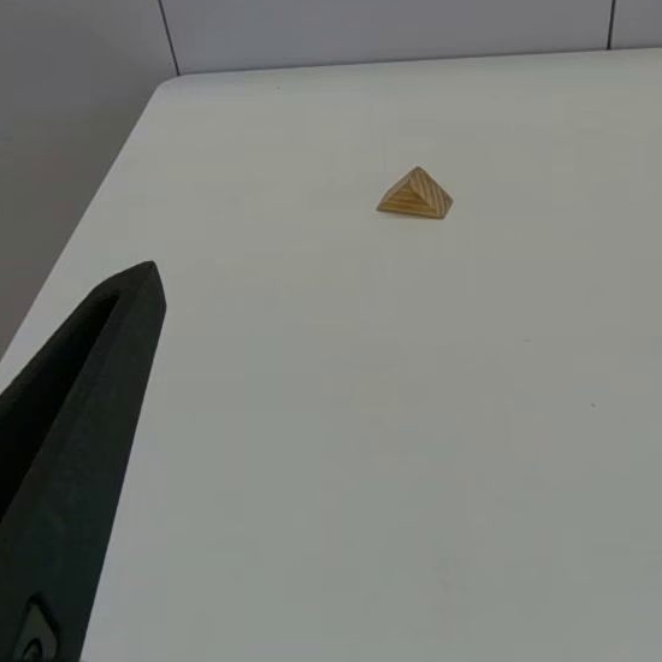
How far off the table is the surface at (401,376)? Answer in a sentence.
The surface at (401,376) is 0.0 centimetres above the table.

